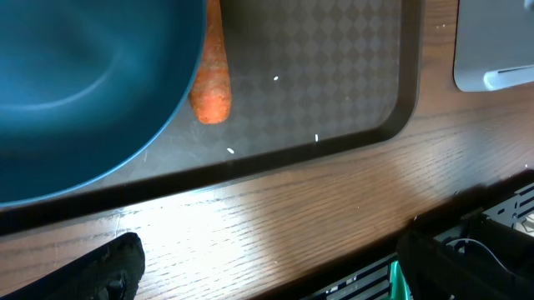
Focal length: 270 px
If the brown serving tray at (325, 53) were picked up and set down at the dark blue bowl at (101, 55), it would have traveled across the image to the left.
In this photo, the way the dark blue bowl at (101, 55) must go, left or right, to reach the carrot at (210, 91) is right.
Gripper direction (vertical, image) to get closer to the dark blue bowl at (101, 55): up.
